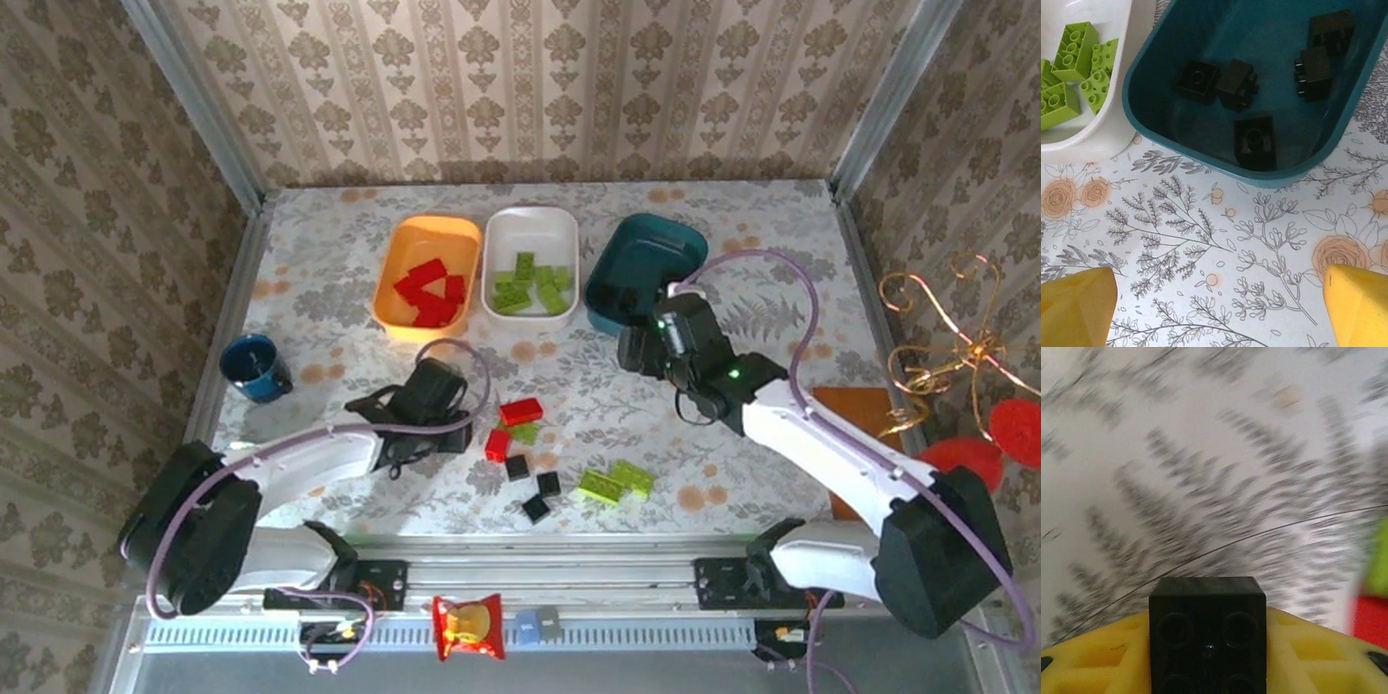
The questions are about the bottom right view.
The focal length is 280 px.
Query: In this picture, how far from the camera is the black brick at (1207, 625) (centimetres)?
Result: 7.4 centimetres
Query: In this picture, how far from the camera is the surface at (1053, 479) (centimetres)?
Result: 10.0 centimetres
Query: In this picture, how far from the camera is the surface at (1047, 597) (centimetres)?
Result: 10.0 centimetres
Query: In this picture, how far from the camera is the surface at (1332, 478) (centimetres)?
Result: 11.9 centimetres
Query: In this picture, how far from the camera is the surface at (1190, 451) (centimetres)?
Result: 10.9 centimetres
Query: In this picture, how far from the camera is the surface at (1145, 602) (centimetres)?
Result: 10.6 centimetres
